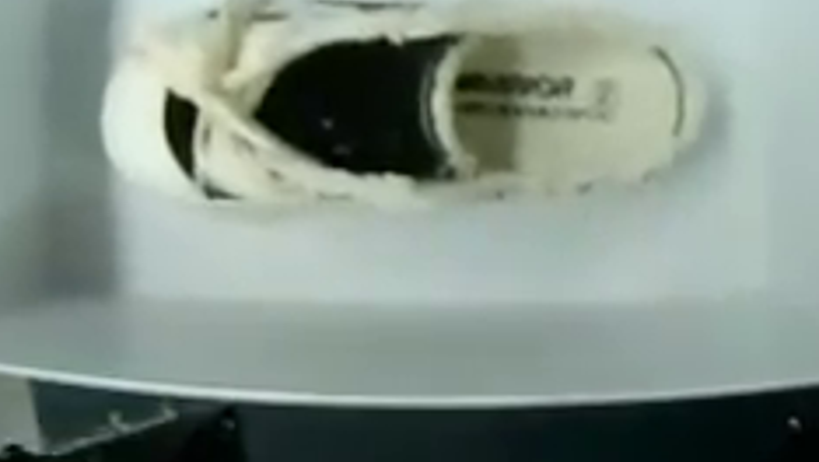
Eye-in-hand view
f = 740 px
Exceeds 8.9 cm in width: the shoe near (264, 99)? nope
How far back from the lens is the shoe near (264, 99)? Use centimetres. 27.7 cm
